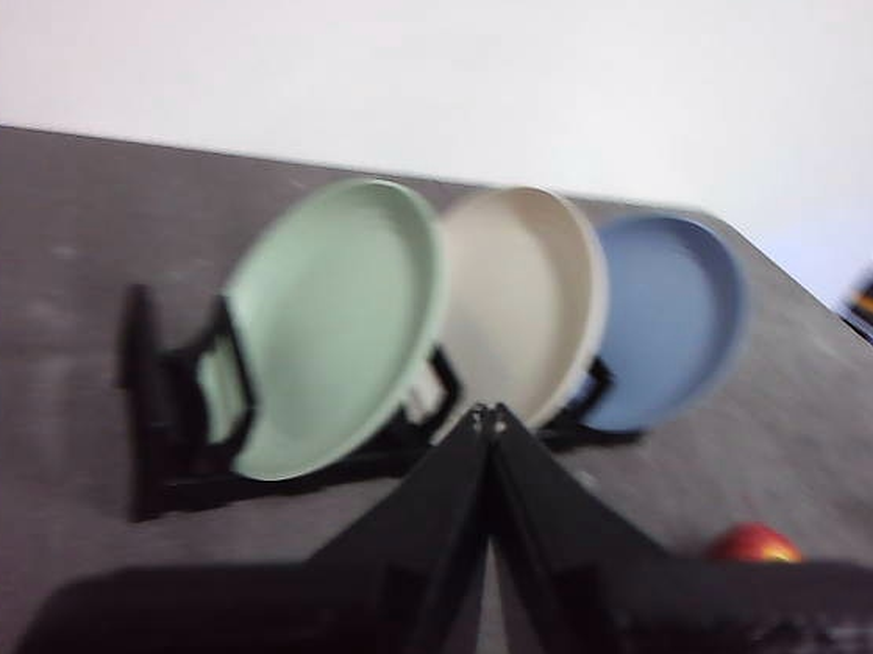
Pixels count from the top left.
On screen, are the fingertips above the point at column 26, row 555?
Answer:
Yes.
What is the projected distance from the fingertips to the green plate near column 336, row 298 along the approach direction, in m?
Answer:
0.324 m or so.
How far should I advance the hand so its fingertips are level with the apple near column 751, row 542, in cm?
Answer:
The apple near column 751, row 542 is 27.8 cm ahead.
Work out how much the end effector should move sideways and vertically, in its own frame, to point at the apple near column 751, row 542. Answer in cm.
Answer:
The alignment correction needed for the apple near column 751, row 542 in the tool frame is 17.9 cm right and 26.2 cm down.
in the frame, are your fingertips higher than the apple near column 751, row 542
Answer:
Yes.
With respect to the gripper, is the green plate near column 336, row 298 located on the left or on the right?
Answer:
The answer is left.
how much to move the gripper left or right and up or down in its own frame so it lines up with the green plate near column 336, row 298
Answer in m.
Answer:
It's 0.101 m left and 0.102 m down in the gripper's frame.
